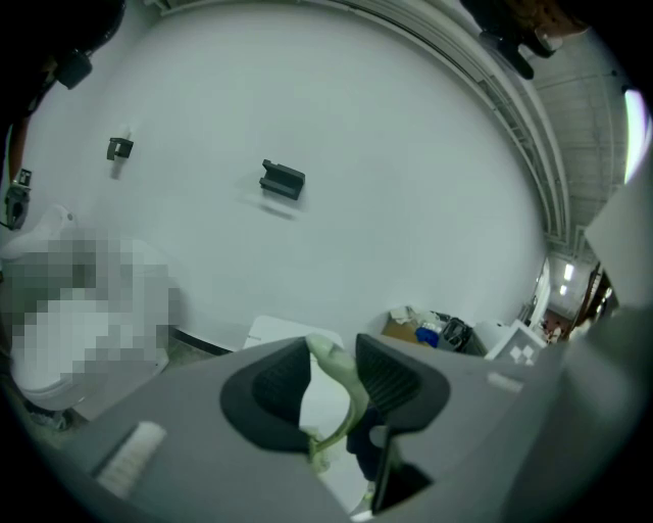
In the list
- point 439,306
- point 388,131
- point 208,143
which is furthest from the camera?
point 439,306

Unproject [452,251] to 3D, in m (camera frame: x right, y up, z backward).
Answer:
(0.783, 0.065, -0.837)

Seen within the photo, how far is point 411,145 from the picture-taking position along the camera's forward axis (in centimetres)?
63.9

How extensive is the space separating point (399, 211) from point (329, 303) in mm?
597

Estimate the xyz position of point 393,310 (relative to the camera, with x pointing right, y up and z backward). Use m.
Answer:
(0.371, -0.286, -0.852)

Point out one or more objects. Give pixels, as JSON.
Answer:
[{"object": "pale-green toilet brush handle", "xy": [328, 355]}]

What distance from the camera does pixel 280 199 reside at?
24.82 inches

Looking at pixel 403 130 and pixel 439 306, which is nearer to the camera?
pixel 403 130

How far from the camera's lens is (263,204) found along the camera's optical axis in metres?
0.624

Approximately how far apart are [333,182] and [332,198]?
74 mm

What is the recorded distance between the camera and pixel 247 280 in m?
0.692

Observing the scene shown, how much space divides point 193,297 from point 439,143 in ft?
5.405

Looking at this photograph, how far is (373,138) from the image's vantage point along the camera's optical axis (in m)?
0.609

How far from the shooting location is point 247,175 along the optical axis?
0.577m

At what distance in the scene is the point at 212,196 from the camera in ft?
1.875

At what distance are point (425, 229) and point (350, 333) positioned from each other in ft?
2.438

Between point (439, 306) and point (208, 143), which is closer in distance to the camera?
point (208, 143)

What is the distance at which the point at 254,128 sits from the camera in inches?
20.45
